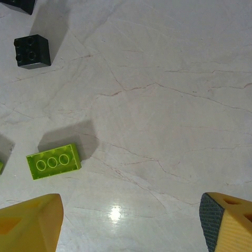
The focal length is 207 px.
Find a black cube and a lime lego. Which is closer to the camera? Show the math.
Black cube: at (31, 51), depth: about 22.5 cm
Lime lego: at (53, 162), depth: about 25.0 cm
Comparison: 22.5 < 25.0
Closer to the camera: black cube
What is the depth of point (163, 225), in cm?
24.1
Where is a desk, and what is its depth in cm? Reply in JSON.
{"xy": [183, 105], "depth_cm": 22.3}
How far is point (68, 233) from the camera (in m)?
0.266
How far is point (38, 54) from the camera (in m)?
0.228
